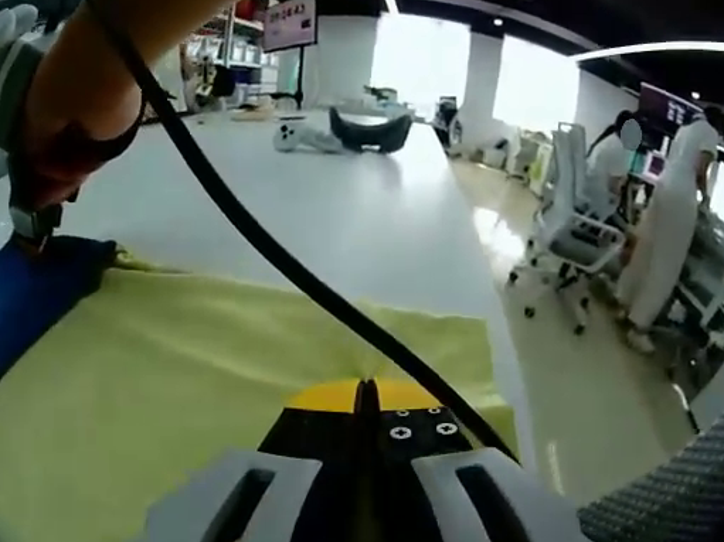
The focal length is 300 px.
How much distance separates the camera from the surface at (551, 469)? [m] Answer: 0.767 m.
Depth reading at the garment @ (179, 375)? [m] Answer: 0.111 m.
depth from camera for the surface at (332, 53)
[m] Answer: 4.455 m.
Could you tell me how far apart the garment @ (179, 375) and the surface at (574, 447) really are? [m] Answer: 1.366 m.
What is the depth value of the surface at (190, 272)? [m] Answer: 0.172 m.
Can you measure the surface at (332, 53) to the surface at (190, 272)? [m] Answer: 5.870 m.
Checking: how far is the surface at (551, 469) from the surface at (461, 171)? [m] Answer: 4.074 m.
